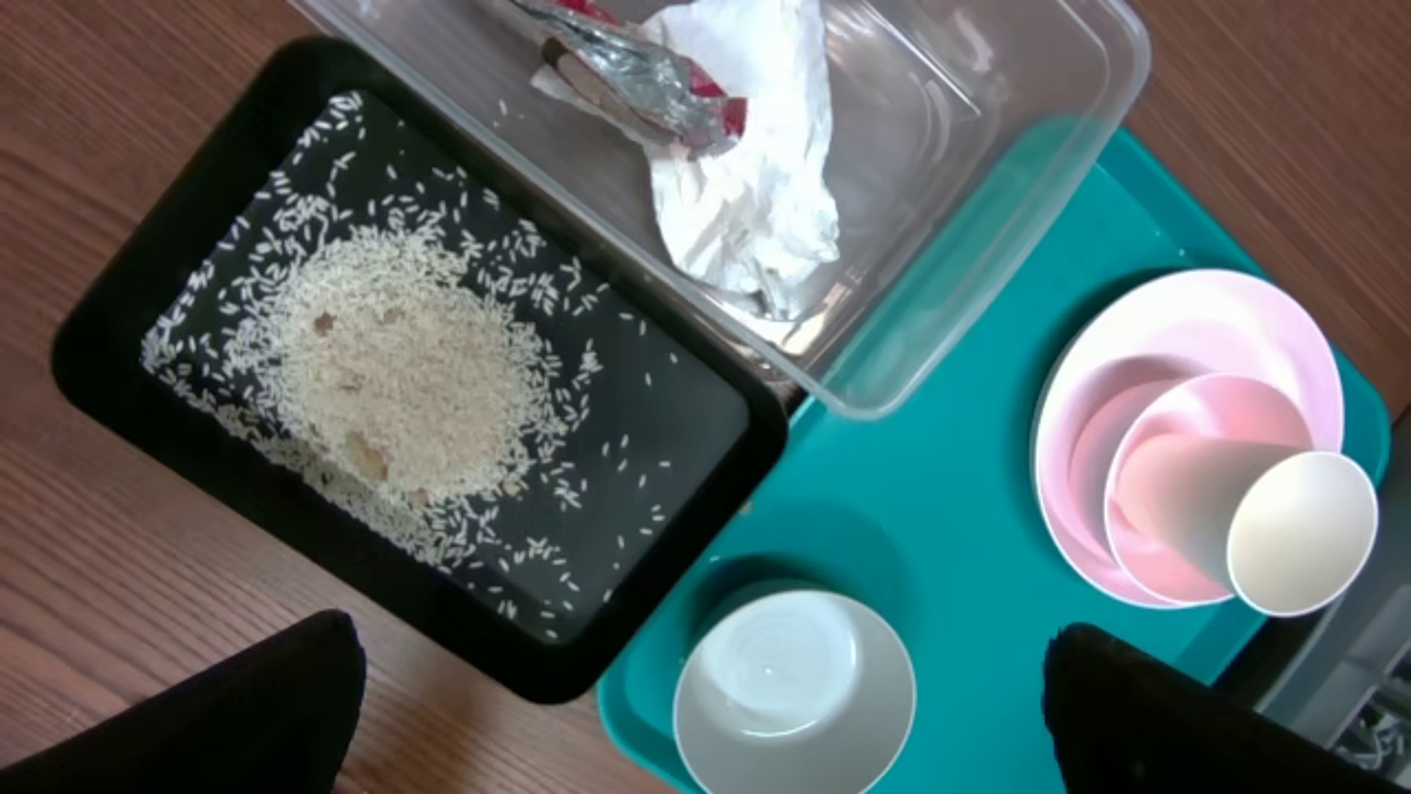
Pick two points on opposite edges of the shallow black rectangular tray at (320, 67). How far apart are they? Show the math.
Actual span ≈ 29.0 cm
Edge pixels: (170, 190), (671, 584)
Apparent span = √((671 - 170)² + (584 - 190)²) = 637 px
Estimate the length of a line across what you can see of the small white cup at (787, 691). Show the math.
Actual span ≈ 11.9 cm
Edge pixels: (677, 691), (916, 691)
Apparent span = 916 - 677 = 239 px
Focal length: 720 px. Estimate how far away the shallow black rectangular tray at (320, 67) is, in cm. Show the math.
Depth = focal length · actual span / apparent span = 720 · 29.0 / 637 = 32.8 cm
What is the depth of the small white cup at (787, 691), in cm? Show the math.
Depth = focal length · actual span / apparent span = 720 · 11.9 / 239 = 35.8 cm
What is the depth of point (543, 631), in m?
0.370
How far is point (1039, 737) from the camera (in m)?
0.422
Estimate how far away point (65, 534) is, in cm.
33.0
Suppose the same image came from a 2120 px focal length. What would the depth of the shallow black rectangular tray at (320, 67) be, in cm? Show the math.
Depth = focal length · actual span / apparent span = 2120 · 29.0 / 637 = 96.5 cm
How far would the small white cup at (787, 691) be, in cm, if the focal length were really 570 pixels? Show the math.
Depth = focal length · actual span / apparent span = 570 · 11.9 / 239 = 28.4 cm
